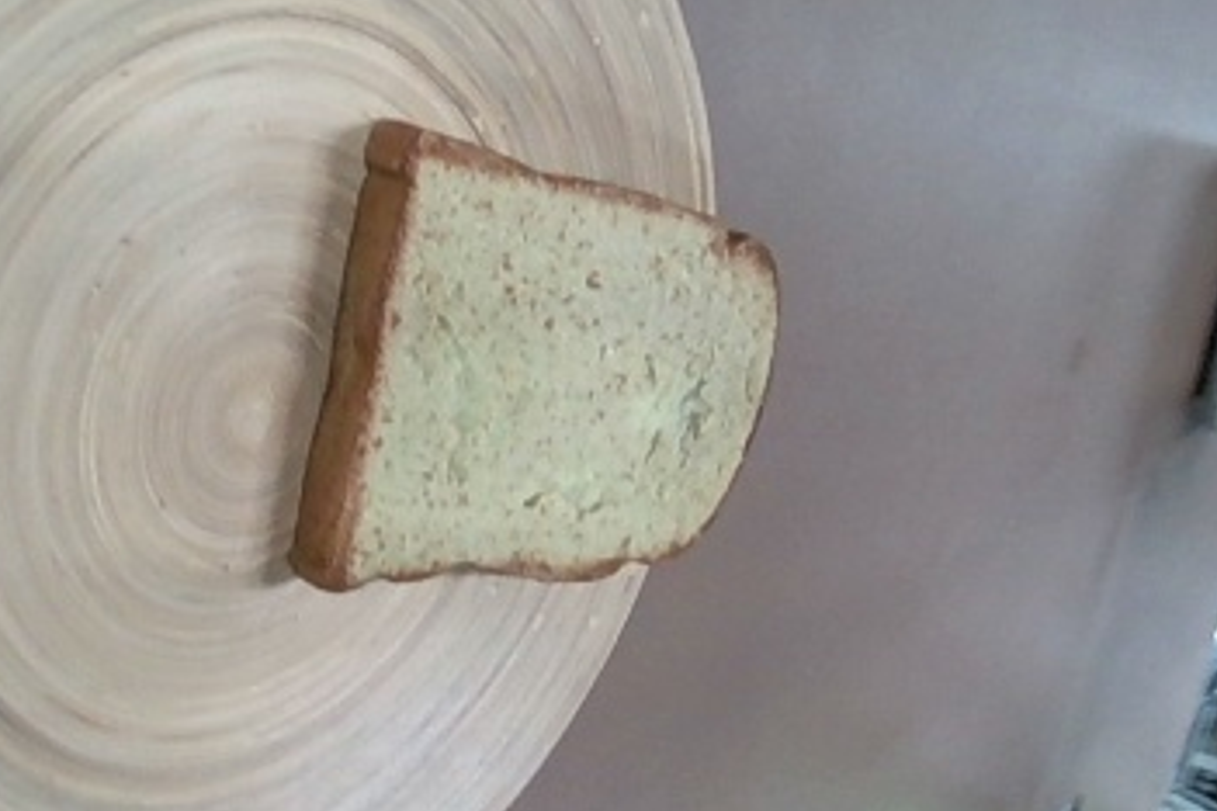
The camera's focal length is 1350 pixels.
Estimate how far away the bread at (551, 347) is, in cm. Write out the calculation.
Actual span: about 10.7 cm
Endpoints: (508, 573), (583, 181)
Span in pixels = sqrt((583 - 508)^2 + (573 - 181)^2) = 399 px
Distance from the camera = focal length * actual span / span in pixels = 1350 * 10.7 / 399 = 36.2 cm
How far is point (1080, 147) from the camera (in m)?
0.775
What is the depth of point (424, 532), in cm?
35.2
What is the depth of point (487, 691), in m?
0.406
